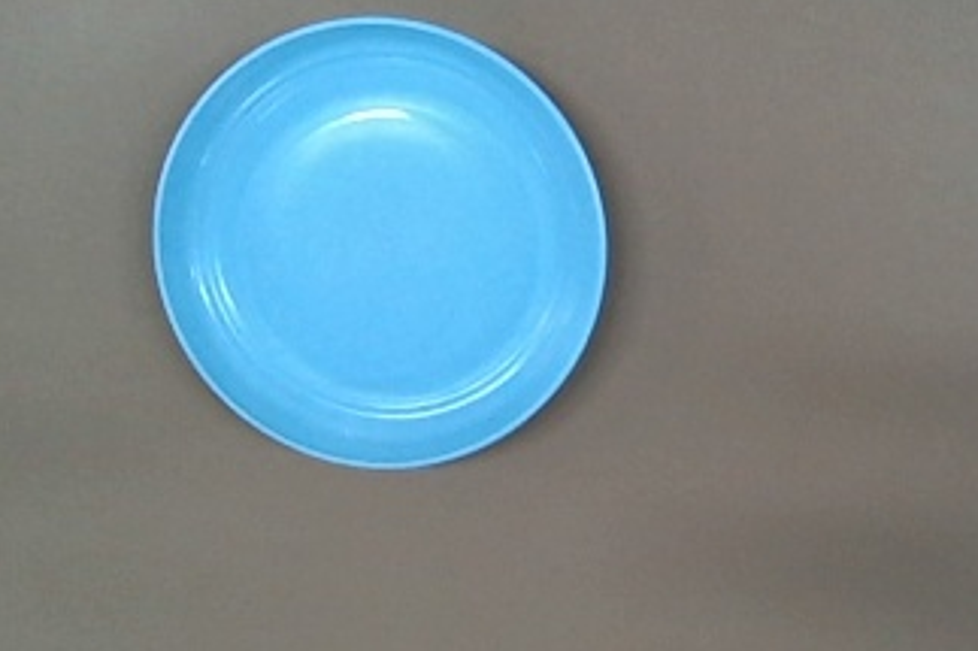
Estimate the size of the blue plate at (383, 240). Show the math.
Actual size ~ 20.0 cm
Opposite edges: (155, 243), (604, 243)
Size in pixels = 604 - 155 = 449 px
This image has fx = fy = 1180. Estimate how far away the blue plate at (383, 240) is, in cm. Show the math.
Distance = focal length * actual size / size in pixels = 1180 * 20.0 / 449 = 52.6 cm
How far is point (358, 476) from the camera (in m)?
0.560
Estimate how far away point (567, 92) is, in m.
0.522
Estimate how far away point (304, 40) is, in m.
0.507
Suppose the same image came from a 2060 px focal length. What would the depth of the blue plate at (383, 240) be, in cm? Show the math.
Distance = focal length * actual size / size in pixels = 2060 * 20.0 / 449 = 91.8 cm
